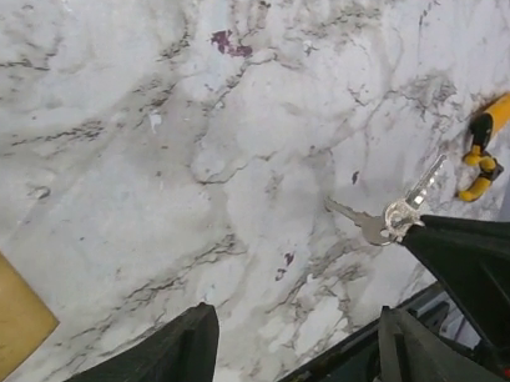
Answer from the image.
**Taking x to grow rightward, would the offset dx = x_object - x_centre for the key at [380, 237] be negative or positive?**
Positive.

**Counting pixel columns from the left edge, does the key at [380, 237] come before the middle column?**
No.

